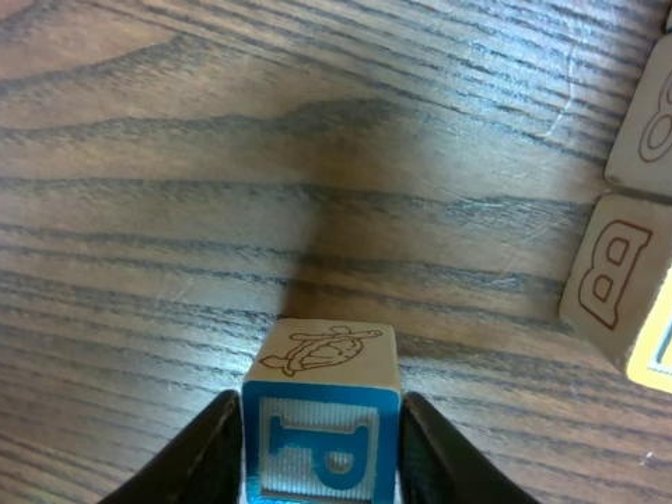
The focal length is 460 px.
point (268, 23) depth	9.8 cm
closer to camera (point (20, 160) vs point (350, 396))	point (350, 396)
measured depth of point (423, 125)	10.0 cm
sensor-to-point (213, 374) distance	11.9 cm
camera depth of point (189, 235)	11.1 cm
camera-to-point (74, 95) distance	10.5 cm
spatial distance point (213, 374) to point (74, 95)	7.7 cm
